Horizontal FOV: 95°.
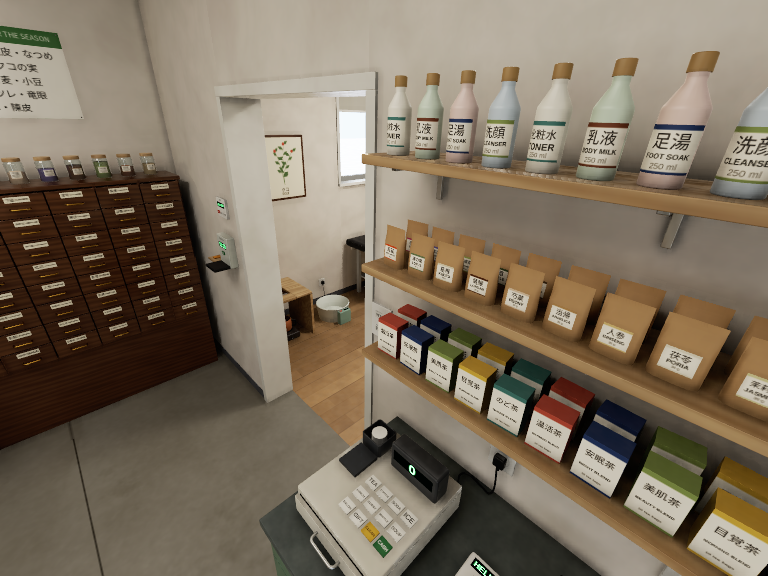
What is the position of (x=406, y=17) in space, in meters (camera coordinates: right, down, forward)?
(0.057, -0.681, 0.881)

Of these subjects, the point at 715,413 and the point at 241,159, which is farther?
the point at 241,159

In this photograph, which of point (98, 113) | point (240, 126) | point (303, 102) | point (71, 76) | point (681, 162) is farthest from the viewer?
point (303, 102)

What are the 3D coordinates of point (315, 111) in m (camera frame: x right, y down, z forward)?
(-0.633, -1.631, 3.230)

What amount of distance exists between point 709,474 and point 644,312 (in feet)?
1.406

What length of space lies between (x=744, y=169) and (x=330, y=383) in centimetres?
271.1

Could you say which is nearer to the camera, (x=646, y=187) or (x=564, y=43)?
(x=646, y=187)

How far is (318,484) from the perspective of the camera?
1042mm

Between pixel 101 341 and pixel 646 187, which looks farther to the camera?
pixel 101 341

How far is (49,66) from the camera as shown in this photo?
200.6 cm

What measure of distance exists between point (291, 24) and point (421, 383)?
1263 millimetres

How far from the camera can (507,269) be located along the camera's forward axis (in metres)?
0.784

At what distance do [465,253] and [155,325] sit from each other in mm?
2575

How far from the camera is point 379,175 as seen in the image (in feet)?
3.634

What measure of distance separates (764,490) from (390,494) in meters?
0.796

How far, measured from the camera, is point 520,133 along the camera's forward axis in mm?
764

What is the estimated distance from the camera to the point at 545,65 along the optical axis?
69.2 cm

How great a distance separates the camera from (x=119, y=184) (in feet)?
7.851

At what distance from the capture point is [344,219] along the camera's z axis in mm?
3892

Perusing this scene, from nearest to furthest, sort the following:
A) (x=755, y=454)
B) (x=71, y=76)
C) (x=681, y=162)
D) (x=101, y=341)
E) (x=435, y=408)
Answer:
1. (x=681, y=162)
2. (x=755, y=454)
3. (x=435, y=408)
4. (x=71, y=76)
5. (x=101, y=341)

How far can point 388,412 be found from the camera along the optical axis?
1.468 m

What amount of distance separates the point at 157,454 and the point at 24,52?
2.423 m

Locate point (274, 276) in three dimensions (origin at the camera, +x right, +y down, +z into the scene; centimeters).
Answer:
(-71.7, -7.5, 229.0)
